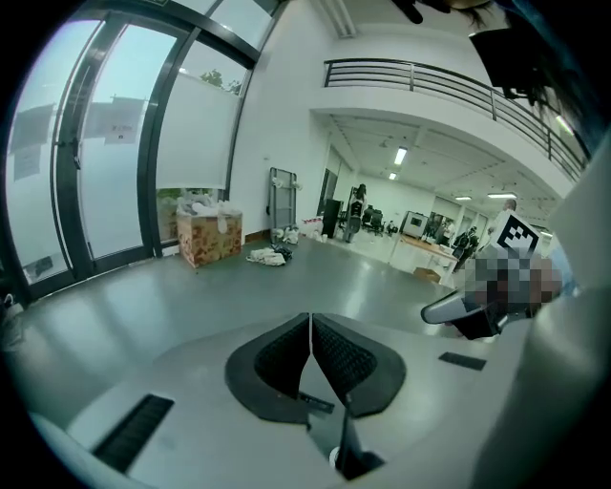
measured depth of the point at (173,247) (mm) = 1263
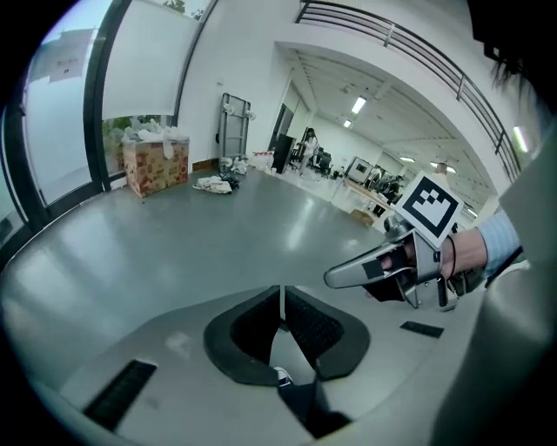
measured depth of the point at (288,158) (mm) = 3545
